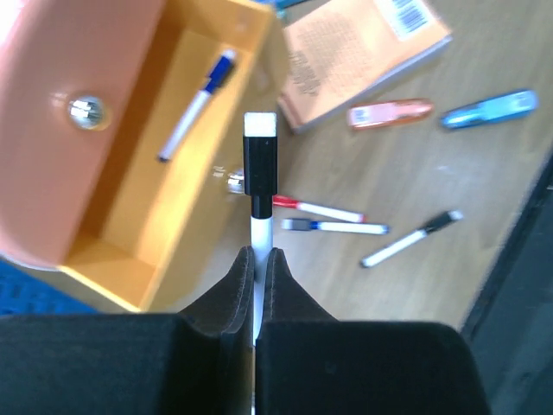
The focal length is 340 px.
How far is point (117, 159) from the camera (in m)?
0.307
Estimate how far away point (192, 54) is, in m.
0.296
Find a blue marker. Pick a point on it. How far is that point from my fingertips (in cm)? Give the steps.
Where the fingertips would meet: at (264, 254), depth ≈ 14.9 cm
Blue marker: at (511, 105), depth ≈ 33.0 cm
Ahead = object depth - fingertip depth = 33.0 - 14.9 = 18.1 cm
Right of the fingertips ≈ 23.6 cm
Down from the fingertips ≈ -12.3 cm
Distance = sqrt(ahead^2 + right^2 + down^2) = sqrt(18.1^2 + 23.6^2 + (-12.3)^2) = 32.2 cm
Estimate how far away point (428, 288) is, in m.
0.355
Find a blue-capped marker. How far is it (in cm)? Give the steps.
Pixel: (223, 67)
Opposite edges: (162, 161), (233, 51)
Size in pixels = sqrt((233 - 162)^2 + (161 - 51)^2) = 131 px
Actual size ≈ 11.1 cm
Distance from the camera = focal length * actual size / size in pixels = 340 * 11.1 / 131 = 28.8 cm
